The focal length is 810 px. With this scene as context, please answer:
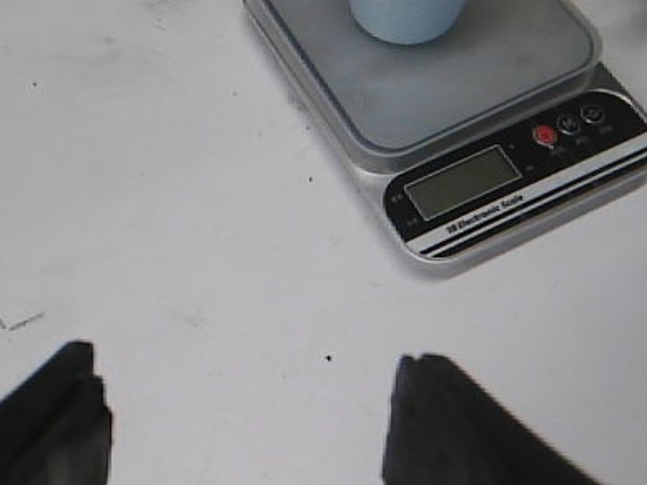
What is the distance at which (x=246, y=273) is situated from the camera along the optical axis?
0.395 metres

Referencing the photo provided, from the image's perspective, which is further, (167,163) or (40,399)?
(167,163)

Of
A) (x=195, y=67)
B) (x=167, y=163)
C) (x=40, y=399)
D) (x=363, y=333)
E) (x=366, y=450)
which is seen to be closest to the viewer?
(x=40, y=399)

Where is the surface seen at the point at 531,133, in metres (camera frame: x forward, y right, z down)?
(0.412, 0.102, -0.054)

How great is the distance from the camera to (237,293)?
1.278 ft

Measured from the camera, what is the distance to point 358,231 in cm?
40.7

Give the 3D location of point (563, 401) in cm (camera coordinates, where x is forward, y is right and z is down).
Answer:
(37.4, 10.5, 7.0)

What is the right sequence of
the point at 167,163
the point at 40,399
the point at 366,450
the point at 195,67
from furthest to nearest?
1. the point at 195,67
2. the point at 167,163
3. the point at 366,450
4. the point at 40,399

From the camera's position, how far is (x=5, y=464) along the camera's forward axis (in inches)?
3.19

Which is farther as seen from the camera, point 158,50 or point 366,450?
point 158,50

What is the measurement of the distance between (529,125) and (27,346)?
0.872 ft

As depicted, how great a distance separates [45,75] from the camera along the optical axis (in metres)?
0.443

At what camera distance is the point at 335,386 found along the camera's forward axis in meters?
0.372

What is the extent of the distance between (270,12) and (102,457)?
1.112 feet

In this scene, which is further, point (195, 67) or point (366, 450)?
point (195, 67)

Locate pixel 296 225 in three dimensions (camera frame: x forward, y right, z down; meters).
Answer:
(0.407, -0.013, -0.009)

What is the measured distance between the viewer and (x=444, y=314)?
0.390 meters

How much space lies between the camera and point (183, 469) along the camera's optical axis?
0.352m

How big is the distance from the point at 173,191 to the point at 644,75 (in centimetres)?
26.3

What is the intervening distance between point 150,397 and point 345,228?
0.125m

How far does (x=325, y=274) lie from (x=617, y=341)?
137mm

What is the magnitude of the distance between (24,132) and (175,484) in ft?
0.669

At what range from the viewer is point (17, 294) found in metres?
0.384
